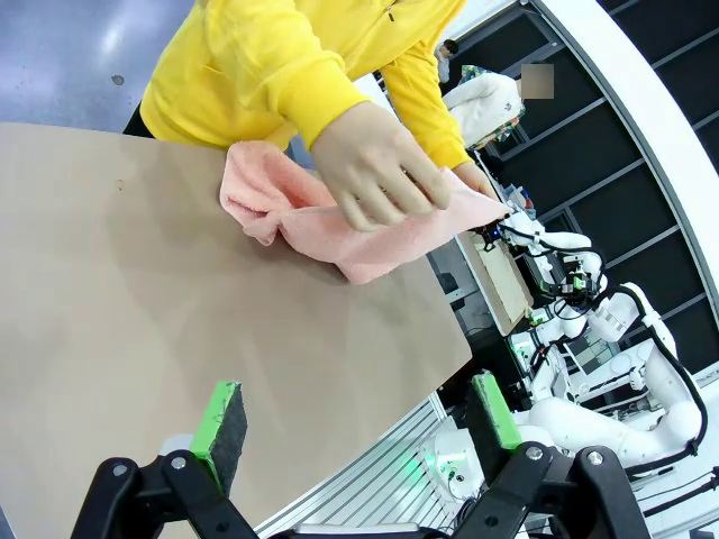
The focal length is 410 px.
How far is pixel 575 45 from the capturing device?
3.522 metres

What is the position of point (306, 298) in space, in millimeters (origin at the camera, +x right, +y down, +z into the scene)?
(-94, 39, 717)

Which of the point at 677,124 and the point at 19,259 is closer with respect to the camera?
the point at 19,259

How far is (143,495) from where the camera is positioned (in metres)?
0.088

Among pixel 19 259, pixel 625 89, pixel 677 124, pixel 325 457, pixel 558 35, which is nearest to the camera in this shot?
pixel 19 259

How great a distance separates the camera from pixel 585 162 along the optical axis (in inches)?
150.67

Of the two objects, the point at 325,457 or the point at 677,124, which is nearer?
the point at 325,457

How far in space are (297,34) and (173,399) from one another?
451 millimetres

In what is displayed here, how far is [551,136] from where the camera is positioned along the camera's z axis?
3997 millimetres

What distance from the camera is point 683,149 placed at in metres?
3.083

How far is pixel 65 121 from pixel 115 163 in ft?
4.364

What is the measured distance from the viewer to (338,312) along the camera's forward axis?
0.772m

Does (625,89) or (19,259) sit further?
(625,89)

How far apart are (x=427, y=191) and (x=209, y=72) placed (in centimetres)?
43.3

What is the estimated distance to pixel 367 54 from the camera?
67.2cm

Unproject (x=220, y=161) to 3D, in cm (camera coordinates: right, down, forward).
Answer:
(-25.1, -20.8, 69.3)

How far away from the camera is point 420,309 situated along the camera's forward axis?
41.50 inches

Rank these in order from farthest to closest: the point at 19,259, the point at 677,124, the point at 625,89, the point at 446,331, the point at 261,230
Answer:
the point at 625,89, the point at 677,124, the point at 446,331, the point at 261,230, the point at 19,259

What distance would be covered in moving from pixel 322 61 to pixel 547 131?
172.07 inches

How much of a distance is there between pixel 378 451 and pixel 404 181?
70.4cm

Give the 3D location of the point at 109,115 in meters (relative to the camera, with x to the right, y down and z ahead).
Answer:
(-1.167, -0.752, 1.557)

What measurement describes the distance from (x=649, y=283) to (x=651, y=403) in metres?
1.422

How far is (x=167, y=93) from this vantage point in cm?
62.0
